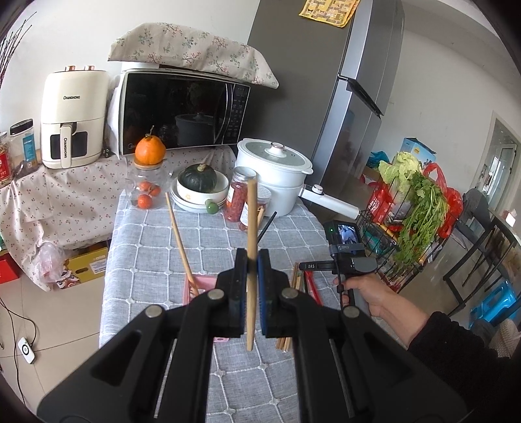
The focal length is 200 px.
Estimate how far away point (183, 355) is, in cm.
4.3
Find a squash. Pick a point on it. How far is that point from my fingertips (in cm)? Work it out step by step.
Where the fingertips would meet: pixel (251, 256), depth ≈ 13.1 cm
Squash: pixel (199, 178), depth ≈ 52.3 cm
Forward = object depth - fingertip depth = 52.3 - 13.1 = 39.2 cm
Right of the fingertips ≈ -13.9 cm
Down from the fingertips ≈ -10.5 cm
Straight-line distance = √(forward² + right² + down²) = √(39.2² + (-13.9)² + (-10.5)²) = 42.9 cm
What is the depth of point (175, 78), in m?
0.458
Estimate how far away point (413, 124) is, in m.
1.879
